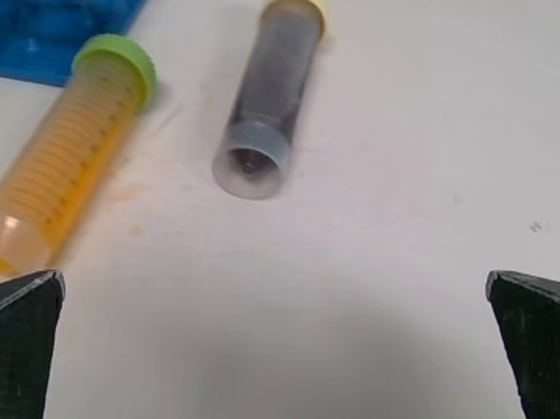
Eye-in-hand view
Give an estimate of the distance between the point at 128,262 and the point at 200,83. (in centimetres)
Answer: around 11.8 cm
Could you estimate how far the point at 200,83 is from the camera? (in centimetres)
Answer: around 30.9 cm
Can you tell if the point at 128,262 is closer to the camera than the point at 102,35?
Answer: yes
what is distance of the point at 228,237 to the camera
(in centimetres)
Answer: around 24.1 cm
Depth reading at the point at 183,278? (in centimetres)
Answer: around 22.4 cm
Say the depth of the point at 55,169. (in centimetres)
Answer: around 22.4 cm
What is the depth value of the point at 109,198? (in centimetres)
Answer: around 24.7 cm
